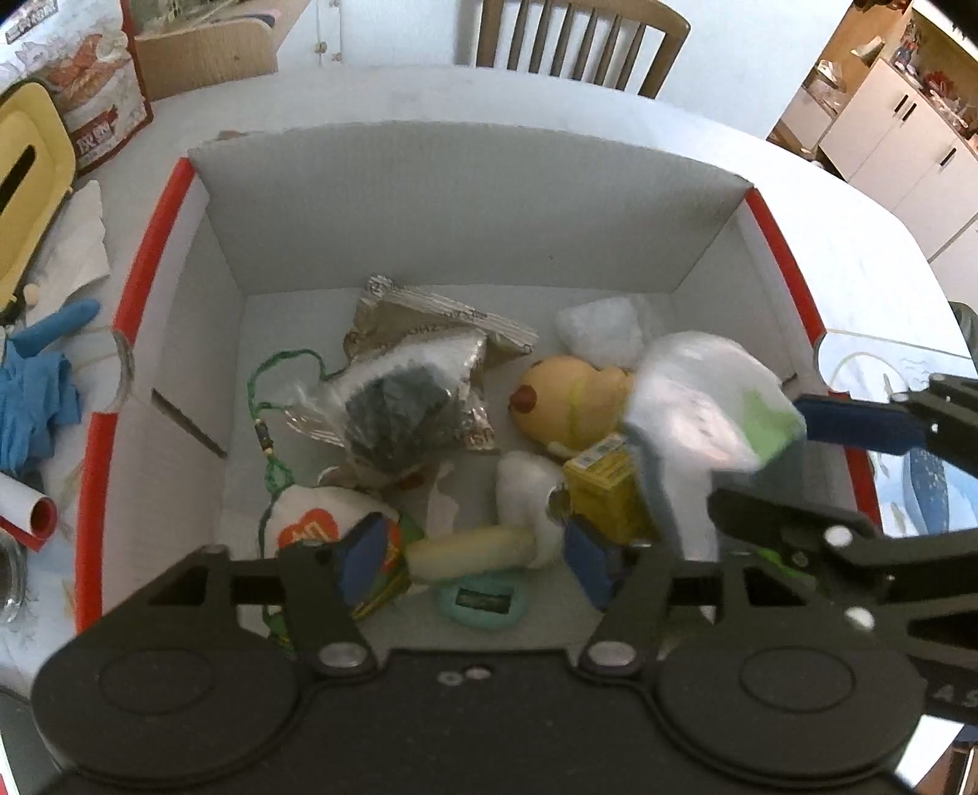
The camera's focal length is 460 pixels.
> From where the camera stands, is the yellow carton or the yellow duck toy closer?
yellow carton
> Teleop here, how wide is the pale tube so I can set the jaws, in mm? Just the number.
18
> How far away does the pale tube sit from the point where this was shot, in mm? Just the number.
168
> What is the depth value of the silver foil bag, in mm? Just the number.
166
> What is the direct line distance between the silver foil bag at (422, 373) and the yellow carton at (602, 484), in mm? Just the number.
78
